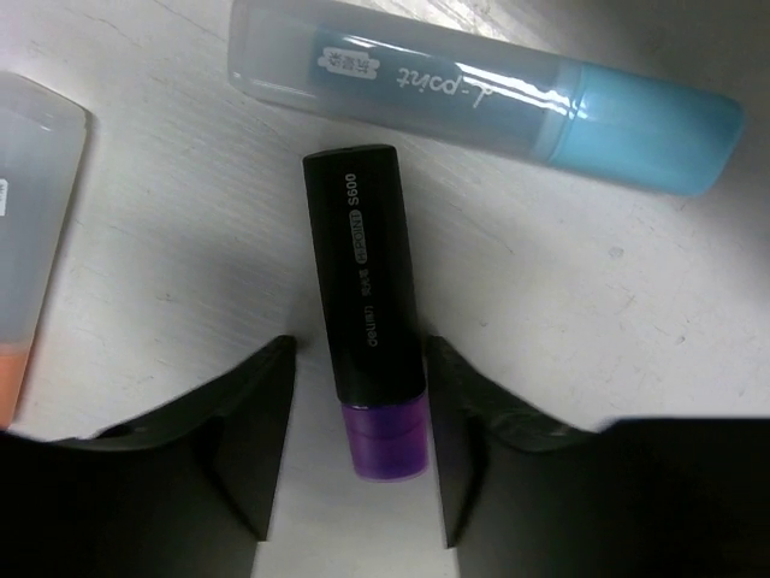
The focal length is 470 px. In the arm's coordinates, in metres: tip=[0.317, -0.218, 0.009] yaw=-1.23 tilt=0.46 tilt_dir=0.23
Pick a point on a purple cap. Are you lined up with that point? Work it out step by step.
Purple cap: pixel (389, 442)
Spot straight below the gripper: (359, 346)
Offset right in the image ≈ 0.009 m
Offset up in the image ≈ -0.026 m
Image right, in the arm's axes = (cos(yaw), sin(yaw)) = (cos(-1.23), sin(-1.23)) = (0.334, -0.942)
Image up, in the arm's axes = (-sin(yaw), cos(yaw)) = (0.942, 0.334)
Move = offset right × image right + offset up × image up = 0.009 × (0.334, -0.942) + (-0.026) × (0.942, 0.334) = (-0.021, -0.017) m
New position = tip + move = (0.317, -0.218) + (-0.021, -0.017) = (0.296, -0.235) m
Distance to move = √((-0.021)² + (-0.017)²) = 0.027 m
Lined up (within 0.02 m)? 0.027 ≥ 0.02, so no
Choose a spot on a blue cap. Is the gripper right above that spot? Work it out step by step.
Blue cap: pixel (650, 129)
Spot straight below the gripper: (359, 346)
Offset right in the image ≈ 0.068 m
Offset up in the image ≈ 0.067 m
Image right, in the arm's axes = (cos(yaw), sin(yaw)) = (cos(-1.23), sin(-1.23)) = (0.334, -0.942)
Image up, in the arm's axes = (-sin(yaw), cos(yaw)) = (0.942, 0.334)
Move = offset right × image right + offset up × image up = 0.068 × (0.334, -0.942) + 0.067 × (0.942, 0.334) = (0.086, -0.042) m
New position = tip + move = (0.317, -0.218) + (0.086, -0.042) = (0.403, -0.260) m
Distance to move = √(0.086² + (-0.042)²) = 0.096 m
Lined up (within 0.02 m)? 0.096 ≥ 0.02, so no
